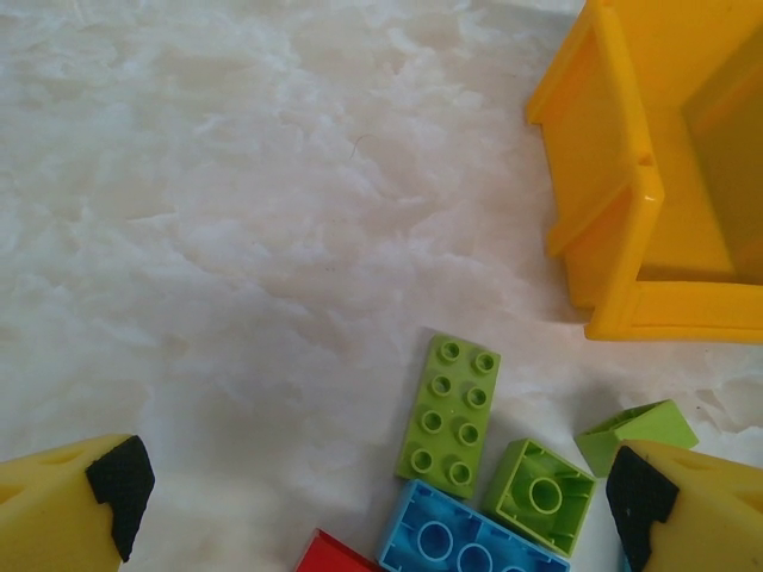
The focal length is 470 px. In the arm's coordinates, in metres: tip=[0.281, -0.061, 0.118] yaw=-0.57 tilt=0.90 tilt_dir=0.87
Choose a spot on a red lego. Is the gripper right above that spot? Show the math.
Red lego: pixel (327, 554)
Going straight down, the gripper lands at: (333, 484)
Offset right in the image: about -0.003 m
Offset up in the image: about -0.023 m
Image right, in the arm's axes = (cos(yaw), sin(yaw)) = (cos(-0.57), sin(-0.57)) = (0.842, -0.540)
Image up, in the arm's axes = (-sin(yaw), cos(yaw)) = (0.540, 0.842)
Move = offset right * image right + offset up * image up = -0.003 * (0.842, -0.540) + (-0.023) * (0.540, 0.842) = (-0.015, -0.018) m
New position = tip + move = (0.281, -0.061) + (-0.015, -0.018) = (0.266, -0.079) m
Distance to move = sqrt((-0.015)^2 + (-0.018)^2) = 0.023 m
Lined up (within 0.02 m)? 0.023 >= 0.02, so no
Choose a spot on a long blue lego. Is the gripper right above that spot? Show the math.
Long blue lego: pixel (435, 533)
Going straight down, the gripper lands at: (333, 484)
Offset right in the image: about 0.038 m
Offset up in the image: about -0.017 m
Image right, in the arm's axes = (cos(yaw), sin(yaw)) = (cos(-0.57), sin(-0.57)) = (0.842, -0.540)
Image up, in the arm's axes = (-sin(yaw), cos(yaw)) = (0.540, 0.842)
Move = offset right * image right + offset up * image up = 0.038 * (0.842, -0.540) + (-0.017) * (0.540, 0.842) = (0.023, -0.035) m
New position = tip + move = (0.281, -0.061) + (0.023, -0.035) = (0.304, -0.096) m
Distance to move = sqrt(0.023^2 + (-0.035)^2) = 0.042 m
Lined up (within 0.02 m)? 0.042 >= 0.02, so no
